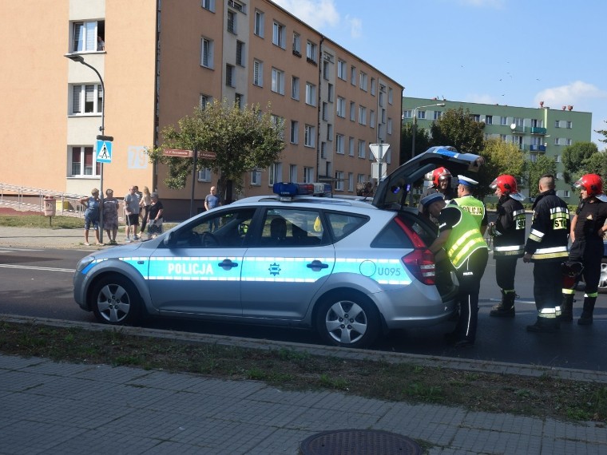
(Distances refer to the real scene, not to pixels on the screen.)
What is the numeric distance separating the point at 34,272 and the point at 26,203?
21326 mm

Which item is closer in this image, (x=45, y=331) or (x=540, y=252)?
(x=45, y=331)

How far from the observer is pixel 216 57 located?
35.8 metres

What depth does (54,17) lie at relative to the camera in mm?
33249

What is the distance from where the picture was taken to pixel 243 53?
38580 mm

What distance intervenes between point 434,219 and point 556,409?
159 inches

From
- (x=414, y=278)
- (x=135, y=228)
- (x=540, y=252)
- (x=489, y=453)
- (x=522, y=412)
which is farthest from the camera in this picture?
(x=135, y=228)

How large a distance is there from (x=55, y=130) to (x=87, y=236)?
13884 millimetres

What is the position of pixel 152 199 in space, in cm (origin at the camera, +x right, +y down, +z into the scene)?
(-448, -84, 2190)

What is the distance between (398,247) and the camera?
283 inches

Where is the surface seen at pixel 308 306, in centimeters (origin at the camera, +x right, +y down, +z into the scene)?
(5, 80, 741)

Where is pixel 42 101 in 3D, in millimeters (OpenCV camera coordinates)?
(-11923, -5752, 33659)

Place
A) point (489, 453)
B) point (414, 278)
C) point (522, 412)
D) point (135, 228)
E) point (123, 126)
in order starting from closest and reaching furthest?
point (489, 453), point (522, 412), point (414, 278), point (135, 228), point (123, 126)

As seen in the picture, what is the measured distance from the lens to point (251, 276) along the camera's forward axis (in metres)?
7.63

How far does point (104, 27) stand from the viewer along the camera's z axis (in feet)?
107

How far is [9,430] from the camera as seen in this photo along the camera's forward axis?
178 inches

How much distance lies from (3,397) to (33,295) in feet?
19.0

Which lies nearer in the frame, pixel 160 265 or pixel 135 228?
pixel 160 265

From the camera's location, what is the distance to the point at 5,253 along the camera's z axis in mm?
17821

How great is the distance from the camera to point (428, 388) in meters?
5.43

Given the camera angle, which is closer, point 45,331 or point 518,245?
point 45,331

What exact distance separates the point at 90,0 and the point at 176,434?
103 feet

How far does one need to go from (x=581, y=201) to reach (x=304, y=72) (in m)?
38.1
